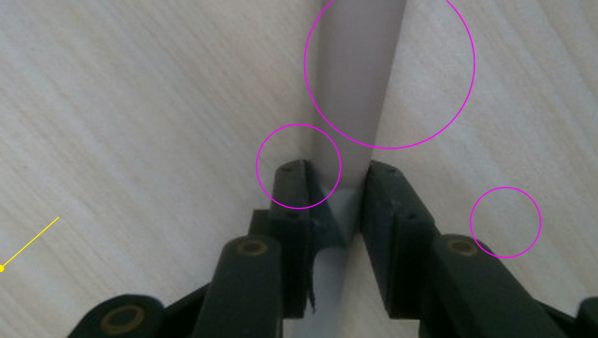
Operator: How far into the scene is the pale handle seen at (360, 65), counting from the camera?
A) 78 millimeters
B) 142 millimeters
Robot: A
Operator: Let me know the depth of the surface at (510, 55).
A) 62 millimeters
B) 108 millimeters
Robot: B
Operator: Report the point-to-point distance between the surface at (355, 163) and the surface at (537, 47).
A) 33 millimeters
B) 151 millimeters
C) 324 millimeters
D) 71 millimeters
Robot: D
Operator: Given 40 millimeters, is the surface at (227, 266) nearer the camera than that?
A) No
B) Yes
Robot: A
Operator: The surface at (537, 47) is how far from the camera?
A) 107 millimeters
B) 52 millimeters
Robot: A
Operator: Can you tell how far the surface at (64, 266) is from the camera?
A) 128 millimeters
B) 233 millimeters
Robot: A
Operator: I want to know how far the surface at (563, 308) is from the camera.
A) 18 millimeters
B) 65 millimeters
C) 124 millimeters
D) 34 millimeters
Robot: C
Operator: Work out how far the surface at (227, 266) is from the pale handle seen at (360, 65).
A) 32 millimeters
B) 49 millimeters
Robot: B
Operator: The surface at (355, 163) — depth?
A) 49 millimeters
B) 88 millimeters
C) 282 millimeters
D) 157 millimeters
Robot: B
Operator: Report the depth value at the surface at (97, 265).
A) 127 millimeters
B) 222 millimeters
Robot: A
